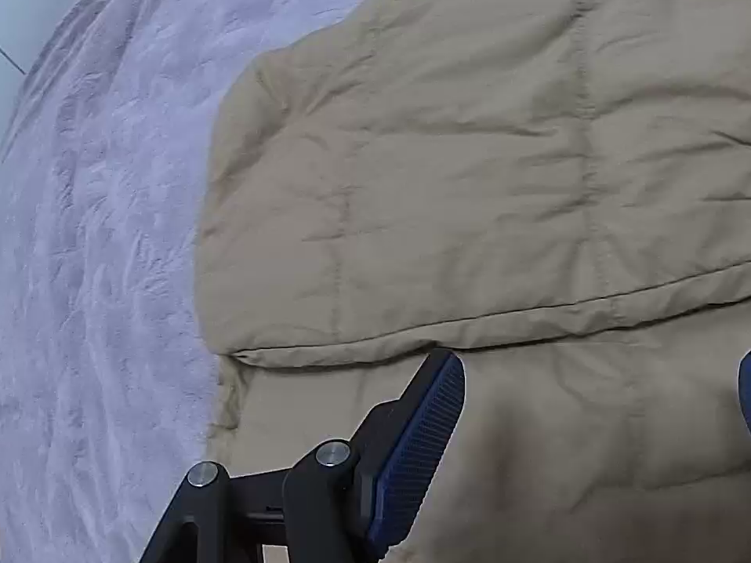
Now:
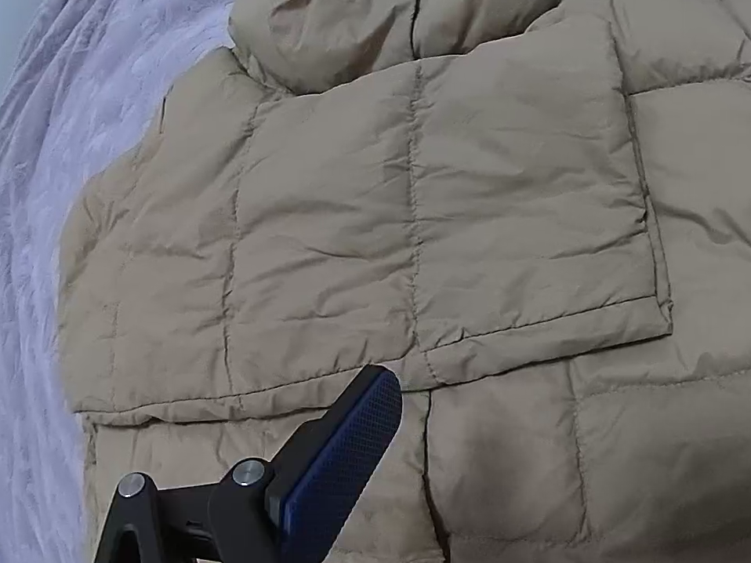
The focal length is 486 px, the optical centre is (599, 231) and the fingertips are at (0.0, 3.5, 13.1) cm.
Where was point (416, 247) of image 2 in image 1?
out of view
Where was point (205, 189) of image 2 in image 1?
[529, 60]
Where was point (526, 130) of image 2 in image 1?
out of view
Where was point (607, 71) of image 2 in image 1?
out of view
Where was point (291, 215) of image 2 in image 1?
[681, 97]
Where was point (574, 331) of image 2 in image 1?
out of view
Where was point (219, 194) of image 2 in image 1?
[557, 67]
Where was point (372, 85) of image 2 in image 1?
out of view
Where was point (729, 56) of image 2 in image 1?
out of view
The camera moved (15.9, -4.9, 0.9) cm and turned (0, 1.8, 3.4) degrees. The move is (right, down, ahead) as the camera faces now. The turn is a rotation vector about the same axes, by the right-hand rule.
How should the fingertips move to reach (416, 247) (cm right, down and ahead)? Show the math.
Match in image 1: out of view, so can't triangulate
Depth ~ 18.2 cm
Right of the camera ~ -7.2 cm
Down from the camera ~ 0.6 cm
Offset = (right, down, depth) - fingertips = (-7.2, 0.6, 18.2) - (0.0, 3.5, 13.1) = (-7.2, -2.9, 5.1) cm
Would the fingertips close on that exact spot? no
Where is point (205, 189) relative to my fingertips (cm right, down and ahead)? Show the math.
Match in image 1: (529, 60)
Lens distortion: too large to triangulate
Depth ~ 18.2 cm
Right of the camera ~ -19.6 cm
Down from the camera ~ -2.1 cm
Offset = (right, down, depth) - fingertips = (-19.6, -2.1, 18.2) - (0.0, 3.5, 13.1) = (-19.6, -5.6, 5.1) cm
Would the fingertips close on that exact spot? no
